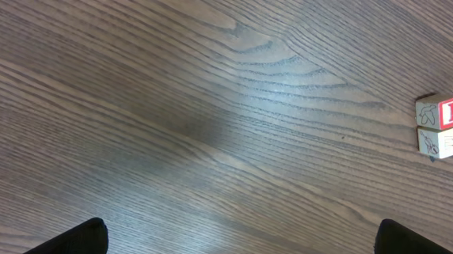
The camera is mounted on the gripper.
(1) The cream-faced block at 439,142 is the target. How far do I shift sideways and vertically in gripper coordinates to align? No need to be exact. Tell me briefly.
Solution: The gripper should go 22 cm right and 5 cm down.
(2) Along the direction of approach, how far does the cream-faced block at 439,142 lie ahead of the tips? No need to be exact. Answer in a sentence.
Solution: Measured along the approach axis, the fingertips are short of the cream-faced block at 439,142 by 18 cm.
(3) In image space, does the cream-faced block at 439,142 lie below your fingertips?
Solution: No.
